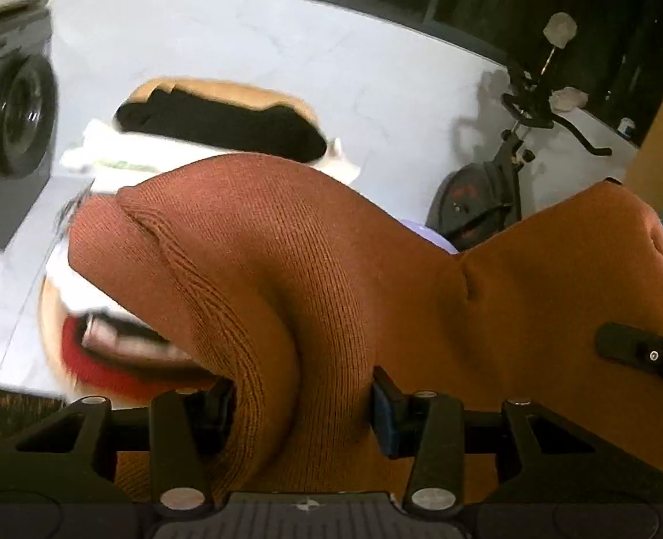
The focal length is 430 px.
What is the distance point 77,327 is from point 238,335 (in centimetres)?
52.8

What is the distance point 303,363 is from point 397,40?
6.105 feet

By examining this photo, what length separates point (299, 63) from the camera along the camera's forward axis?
1661mm

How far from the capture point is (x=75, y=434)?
0.077 meters

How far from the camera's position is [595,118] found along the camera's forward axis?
5.442 feet

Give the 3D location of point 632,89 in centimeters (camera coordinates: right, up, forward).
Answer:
(159.0, 93.9, 171.2)

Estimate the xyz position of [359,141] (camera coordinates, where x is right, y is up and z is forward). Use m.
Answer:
(0.135, 0.593, 1.948)

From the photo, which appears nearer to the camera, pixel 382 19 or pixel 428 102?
pixel 382 19

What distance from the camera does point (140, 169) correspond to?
0.538 m

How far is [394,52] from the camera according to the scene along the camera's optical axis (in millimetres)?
1695

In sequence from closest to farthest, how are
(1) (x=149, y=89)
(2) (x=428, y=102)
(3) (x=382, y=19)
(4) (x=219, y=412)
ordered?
1. (4) (x=219, y=412)
2. (1) (x=149, y=89)
3. (3) (x=382, y=19)
4. (2) (x=428, y=102)

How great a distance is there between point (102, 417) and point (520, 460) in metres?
0.085

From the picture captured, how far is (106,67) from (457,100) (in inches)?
62.17

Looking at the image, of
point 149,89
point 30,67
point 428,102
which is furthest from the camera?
point 428,102

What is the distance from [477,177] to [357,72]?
2.328 ft

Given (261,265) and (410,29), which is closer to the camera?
(261,265)

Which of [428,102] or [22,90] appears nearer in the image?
[22,90]

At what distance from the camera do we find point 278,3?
1483 mm

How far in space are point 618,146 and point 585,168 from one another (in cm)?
23.3

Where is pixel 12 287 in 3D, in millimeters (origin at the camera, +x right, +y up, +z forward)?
(-1051, -57, 1146)

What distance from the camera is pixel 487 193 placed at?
5.854 feet

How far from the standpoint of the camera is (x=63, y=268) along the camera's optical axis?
49.9 cm

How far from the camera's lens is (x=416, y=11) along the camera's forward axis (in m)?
1.691
